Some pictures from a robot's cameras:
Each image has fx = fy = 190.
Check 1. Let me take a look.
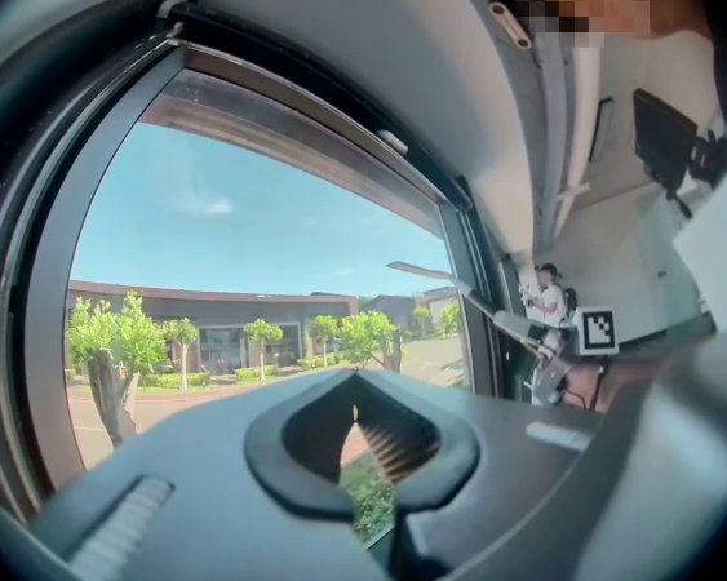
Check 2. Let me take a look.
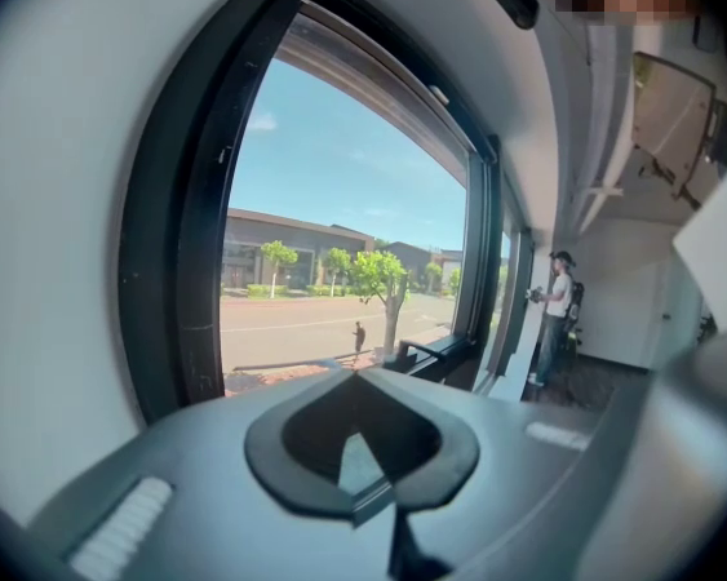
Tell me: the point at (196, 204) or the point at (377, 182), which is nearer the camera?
The point at (196, 204).
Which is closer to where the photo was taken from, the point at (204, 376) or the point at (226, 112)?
The point at (226, 112).
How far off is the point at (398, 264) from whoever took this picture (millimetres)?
515 mm.
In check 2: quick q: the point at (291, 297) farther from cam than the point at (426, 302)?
Nope.
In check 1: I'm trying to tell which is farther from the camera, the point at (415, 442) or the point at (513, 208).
The point at (513, 208).
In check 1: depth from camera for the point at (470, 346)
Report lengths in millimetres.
572 mm.
